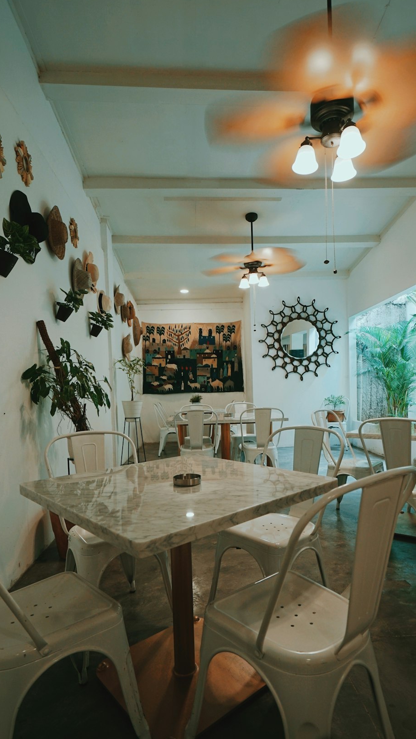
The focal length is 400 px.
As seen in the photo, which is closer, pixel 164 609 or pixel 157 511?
pixel 157 511

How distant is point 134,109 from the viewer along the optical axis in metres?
2.94

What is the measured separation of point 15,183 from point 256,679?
8.39ft

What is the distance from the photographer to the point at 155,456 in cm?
577

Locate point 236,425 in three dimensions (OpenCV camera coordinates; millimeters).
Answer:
(392, 778, 5624)

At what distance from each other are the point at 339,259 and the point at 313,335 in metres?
1.17

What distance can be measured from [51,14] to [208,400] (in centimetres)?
586

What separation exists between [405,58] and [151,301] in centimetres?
558

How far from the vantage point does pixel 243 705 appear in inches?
50.1

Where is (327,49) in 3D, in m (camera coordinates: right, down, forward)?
(0.67, -1.79, 2.26)

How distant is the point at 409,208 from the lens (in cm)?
439

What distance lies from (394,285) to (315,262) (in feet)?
4.73

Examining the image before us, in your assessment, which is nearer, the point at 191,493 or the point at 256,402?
the point at 191,493

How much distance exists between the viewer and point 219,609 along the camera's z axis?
1.04 m

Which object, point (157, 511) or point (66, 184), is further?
point (66, 184)

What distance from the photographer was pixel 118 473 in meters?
1.55

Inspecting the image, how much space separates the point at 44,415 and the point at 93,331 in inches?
54.9

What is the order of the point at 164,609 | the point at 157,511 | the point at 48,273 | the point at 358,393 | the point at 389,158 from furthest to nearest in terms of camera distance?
the point at 358,393 → the point at 389,158 → the point at 48,273 → the point at 164,609 → the point at 157,511

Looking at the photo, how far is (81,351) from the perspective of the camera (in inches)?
139

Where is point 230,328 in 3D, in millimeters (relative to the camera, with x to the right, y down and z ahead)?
(412, -764, 7495)

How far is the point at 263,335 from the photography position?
640 centimetres

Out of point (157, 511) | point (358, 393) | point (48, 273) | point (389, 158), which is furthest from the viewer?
point (358, 393)

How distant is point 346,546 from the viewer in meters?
2.53
